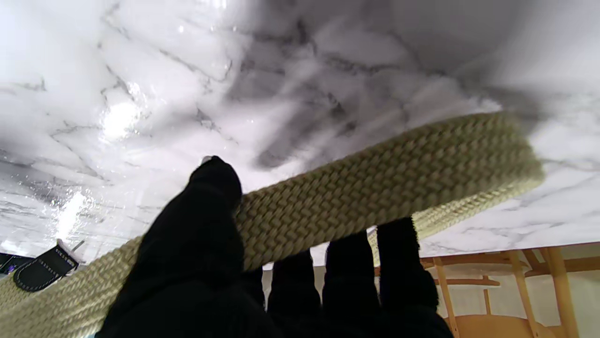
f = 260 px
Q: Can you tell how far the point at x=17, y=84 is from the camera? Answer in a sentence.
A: The camera is 0.121 m from the point at x=17, y=84.
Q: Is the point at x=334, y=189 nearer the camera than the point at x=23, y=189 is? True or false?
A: true
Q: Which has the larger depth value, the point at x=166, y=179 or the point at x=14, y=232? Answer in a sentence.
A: The point at x=14, y=232 is the farther one.
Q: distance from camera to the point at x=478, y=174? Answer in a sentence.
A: The point at x=478, y=174 sits about 0.090 m away.
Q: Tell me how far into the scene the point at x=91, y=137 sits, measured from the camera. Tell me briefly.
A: Looks like 0.160 m.
